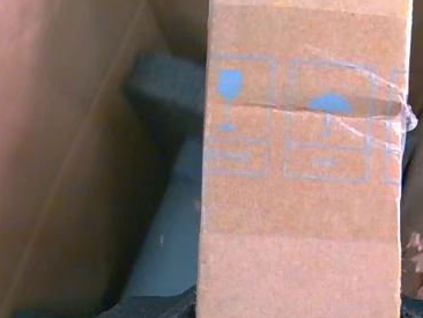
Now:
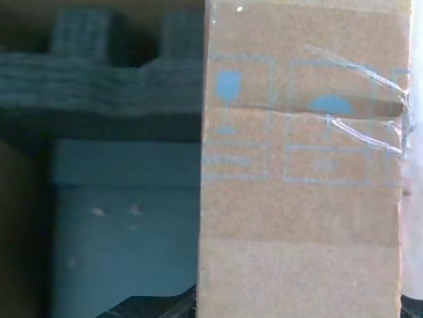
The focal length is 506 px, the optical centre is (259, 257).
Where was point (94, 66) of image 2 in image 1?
hidden
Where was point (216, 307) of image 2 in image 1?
moved
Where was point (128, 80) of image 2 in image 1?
hidden
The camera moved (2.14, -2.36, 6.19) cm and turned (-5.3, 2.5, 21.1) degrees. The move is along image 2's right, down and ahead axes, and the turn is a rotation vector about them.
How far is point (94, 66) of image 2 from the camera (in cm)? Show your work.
In image 1: hidden, so can't triangulate
Depth ≈ 30.3 cm
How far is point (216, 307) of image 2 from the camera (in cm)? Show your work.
In image 1: it moved, so can't triangulate
Depth ≈ 12.2 cm
